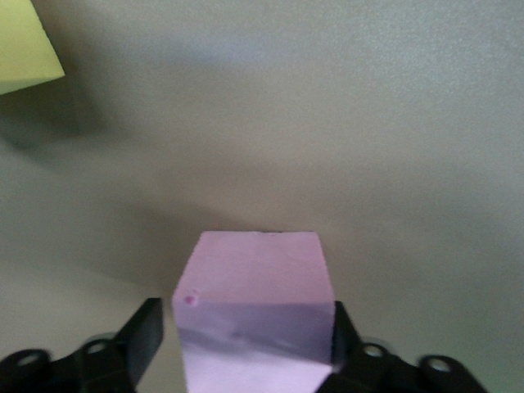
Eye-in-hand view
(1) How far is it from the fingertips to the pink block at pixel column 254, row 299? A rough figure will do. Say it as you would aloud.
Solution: Six centimetres.
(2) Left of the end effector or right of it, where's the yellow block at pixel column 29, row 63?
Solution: Left.
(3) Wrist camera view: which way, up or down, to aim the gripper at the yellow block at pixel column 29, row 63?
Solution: Up.
